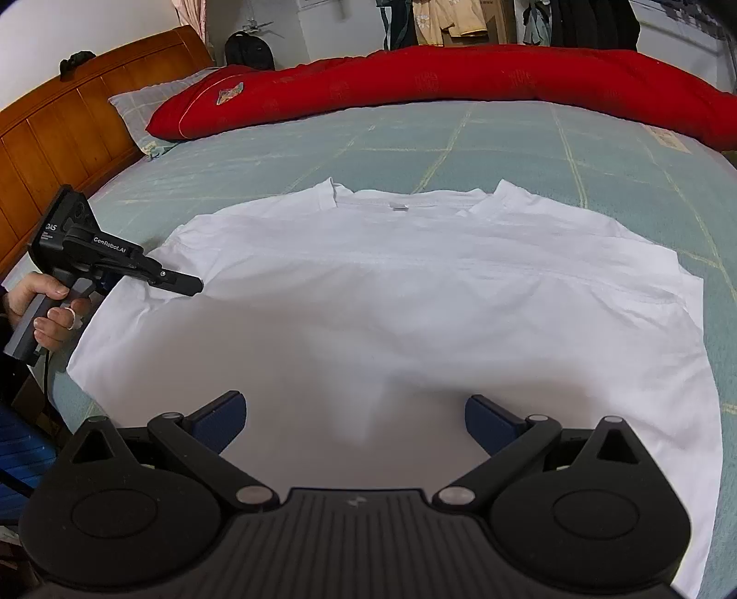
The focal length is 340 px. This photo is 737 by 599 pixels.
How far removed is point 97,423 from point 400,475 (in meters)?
0.124

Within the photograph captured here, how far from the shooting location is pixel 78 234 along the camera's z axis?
21.9cm

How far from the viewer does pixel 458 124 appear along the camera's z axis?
1.520 feet

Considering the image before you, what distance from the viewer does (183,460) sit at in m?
0.063

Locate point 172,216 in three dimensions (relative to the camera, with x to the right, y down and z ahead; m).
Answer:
(-0.281, -0.152, 0.444)

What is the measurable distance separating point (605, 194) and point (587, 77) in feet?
1.481

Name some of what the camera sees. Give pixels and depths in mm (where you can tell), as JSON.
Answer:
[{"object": "pale green bedspread", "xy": [461, 138], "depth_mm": 413}, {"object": "wooden headboard", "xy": [69, 138]}, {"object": "long red quilt", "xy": [461, 88], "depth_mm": 565}, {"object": "white T-shirt", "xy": [415, 295], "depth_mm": 208}]

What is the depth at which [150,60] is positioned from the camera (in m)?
0.990

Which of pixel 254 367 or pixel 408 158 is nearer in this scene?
pixel 254 367

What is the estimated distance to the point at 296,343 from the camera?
208mm

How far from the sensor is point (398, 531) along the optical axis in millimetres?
46

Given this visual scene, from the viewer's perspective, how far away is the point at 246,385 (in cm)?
19.6

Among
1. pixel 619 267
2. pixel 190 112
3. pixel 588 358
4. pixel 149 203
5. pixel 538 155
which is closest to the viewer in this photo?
pixel 588 358

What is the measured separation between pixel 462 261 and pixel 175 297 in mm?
241

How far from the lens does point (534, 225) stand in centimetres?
23.1

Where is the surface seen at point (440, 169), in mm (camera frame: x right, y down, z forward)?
(90, -165, 350)

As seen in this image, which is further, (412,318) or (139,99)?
(139,99)
